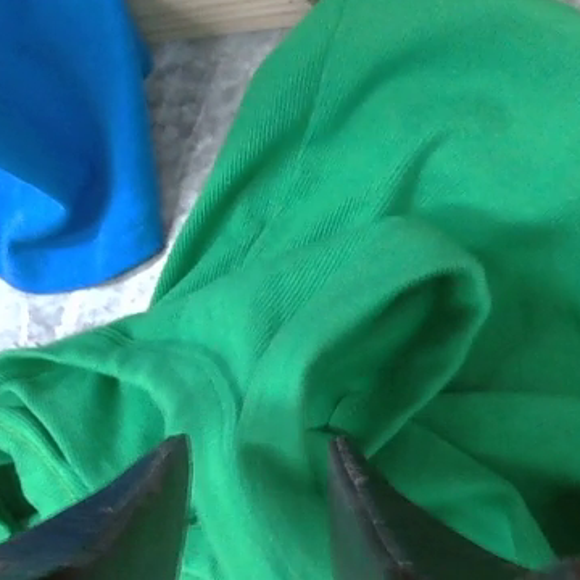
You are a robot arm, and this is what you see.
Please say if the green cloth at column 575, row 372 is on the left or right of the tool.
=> Right.
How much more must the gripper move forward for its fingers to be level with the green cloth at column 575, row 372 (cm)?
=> 5.2 cm.
